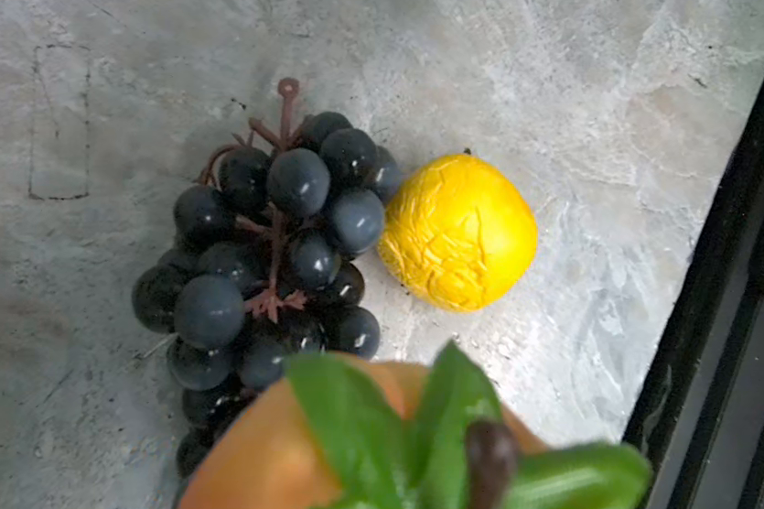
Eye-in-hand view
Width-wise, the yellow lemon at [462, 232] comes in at 48 millimeters.
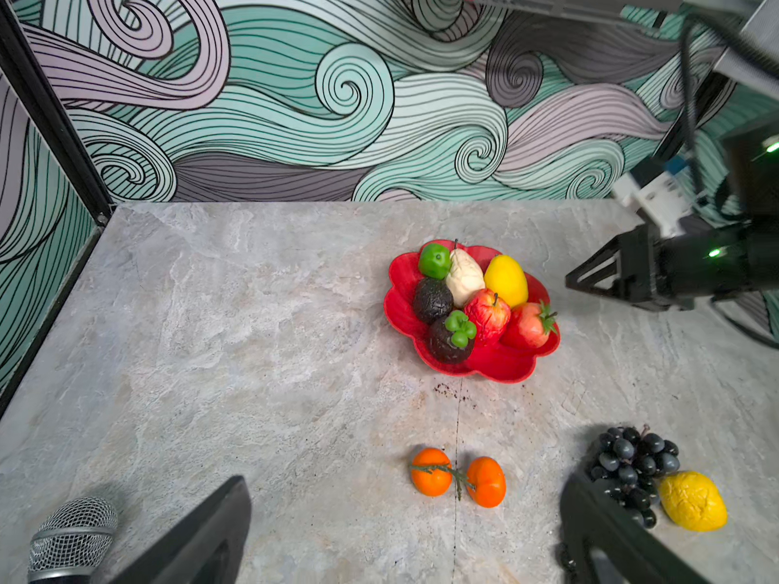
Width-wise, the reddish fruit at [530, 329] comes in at 57 millimeters.
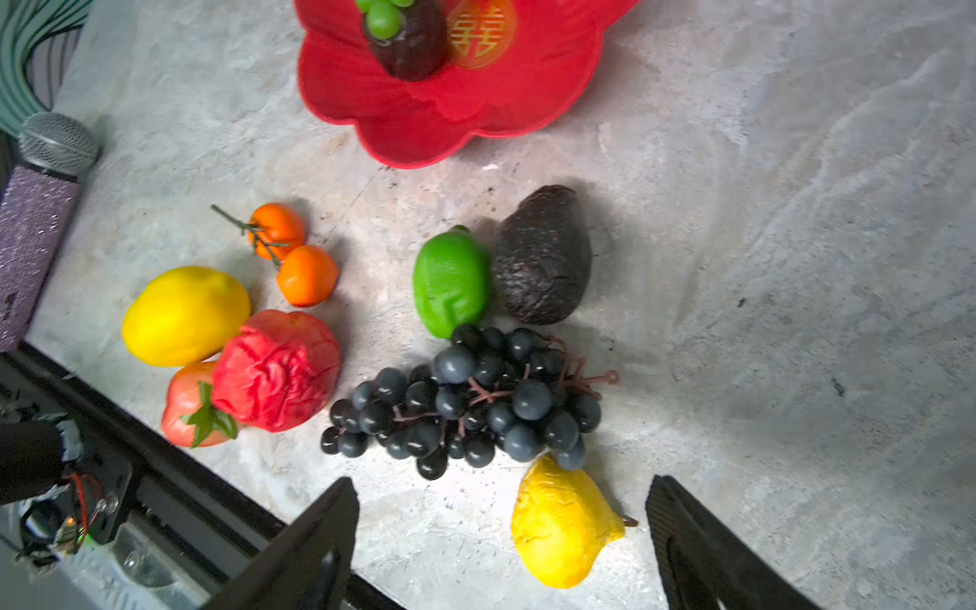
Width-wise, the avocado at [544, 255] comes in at 54 millimeters.
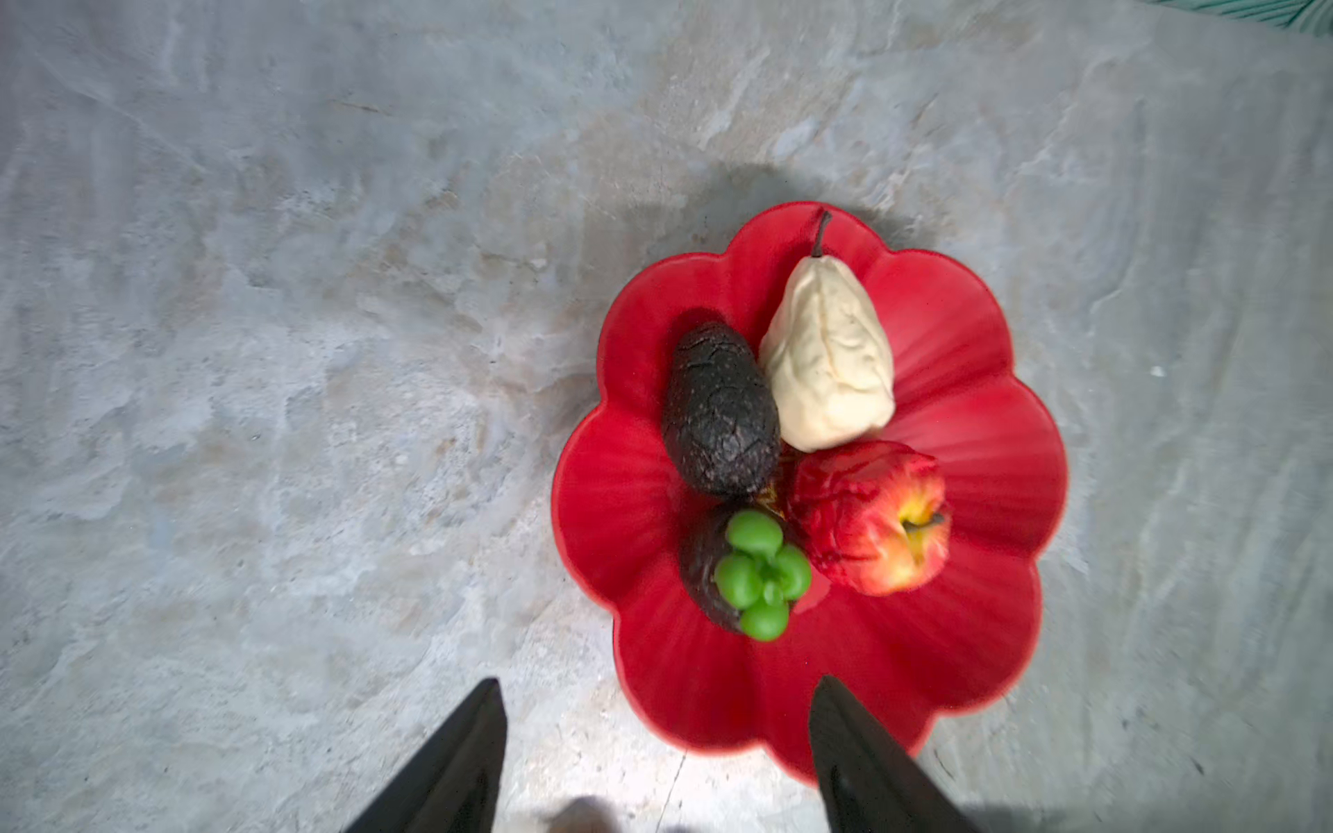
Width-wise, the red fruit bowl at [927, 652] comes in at 238 millimeters.
